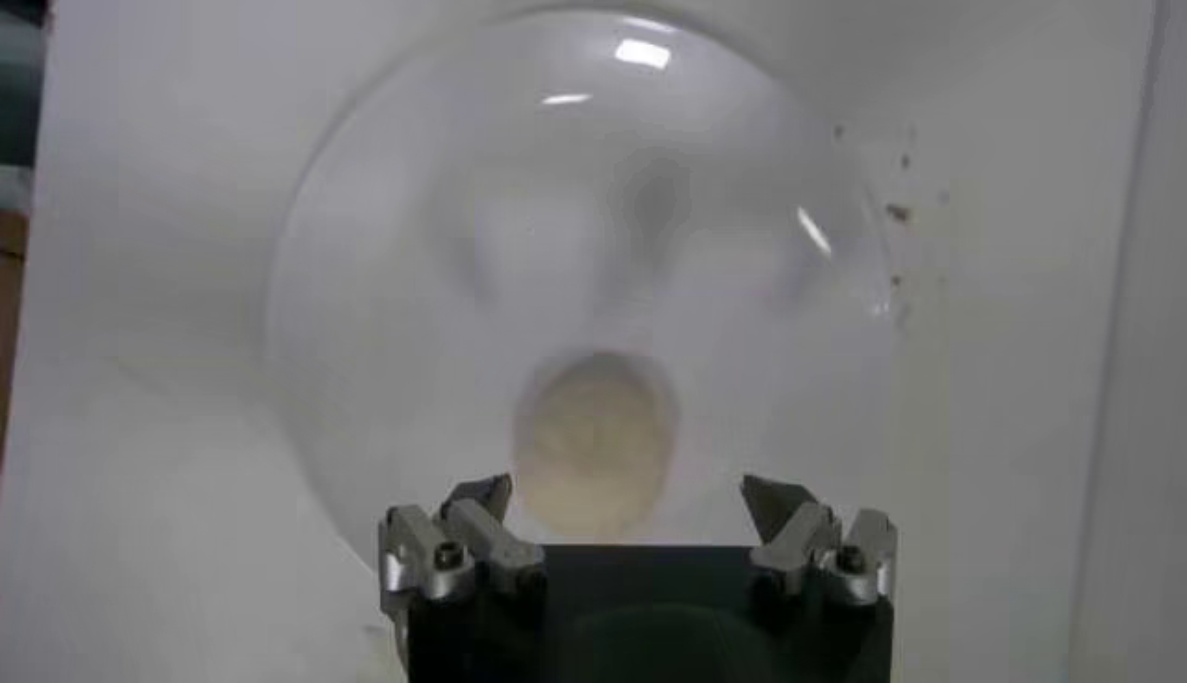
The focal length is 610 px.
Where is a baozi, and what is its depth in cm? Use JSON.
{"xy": [594, 437], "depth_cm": 32.5}
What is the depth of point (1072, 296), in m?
0.364
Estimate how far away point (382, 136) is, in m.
0.290
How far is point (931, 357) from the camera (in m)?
0.355
